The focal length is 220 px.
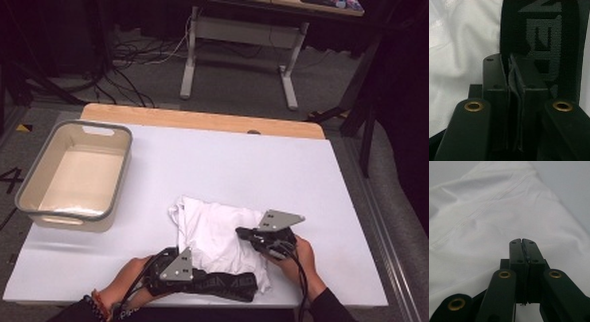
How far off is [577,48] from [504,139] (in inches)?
2.45

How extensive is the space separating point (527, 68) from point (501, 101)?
0.76 inches

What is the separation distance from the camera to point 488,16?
11.4 centimetres

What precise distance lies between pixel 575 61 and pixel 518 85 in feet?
0.14

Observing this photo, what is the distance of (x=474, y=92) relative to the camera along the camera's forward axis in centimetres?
8.6

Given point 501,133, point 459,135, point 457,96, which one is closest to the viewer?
point 459,135

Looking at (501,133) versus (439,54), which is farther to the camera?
(439,54)

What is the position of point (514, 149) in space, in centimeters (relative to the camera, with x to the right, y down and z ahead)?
(0.2, 2.8, 8.7)

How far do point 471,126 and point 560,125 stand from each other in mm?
26

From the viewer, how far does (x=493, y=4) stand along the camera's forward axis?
0.384ft

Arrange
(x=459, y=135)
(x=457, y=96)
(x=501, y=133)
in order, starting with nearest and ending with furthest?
(x=459, y=135)
(x=501, y=133)
(x=457, y=96)

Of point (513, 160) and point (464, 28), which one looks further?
point (464, 28)

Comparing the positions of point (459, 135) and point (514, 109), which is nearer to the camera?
point (459, 135)

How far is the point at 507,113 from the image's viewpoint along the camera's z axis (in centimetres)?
8.2

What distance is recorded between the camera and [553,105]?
7.6cm

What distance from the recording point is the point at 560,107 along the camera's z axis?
77 mm

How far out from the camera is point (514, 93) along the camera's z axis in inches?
3.36

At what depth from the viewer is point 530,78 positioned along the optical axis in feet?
0.27

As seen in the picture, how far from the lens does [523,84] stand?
0.260 ft

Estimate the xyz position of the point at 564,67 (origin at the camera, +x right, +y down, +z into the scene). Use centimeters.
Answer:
(2.6, -0.6, 10.9)

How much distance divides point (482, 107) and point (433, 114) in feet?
0.14

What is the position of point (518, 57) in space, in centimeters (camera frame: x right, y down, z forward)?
(0.4, -1.0, 10.0)

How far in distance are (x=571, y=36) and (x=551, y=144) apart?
2.55 inches
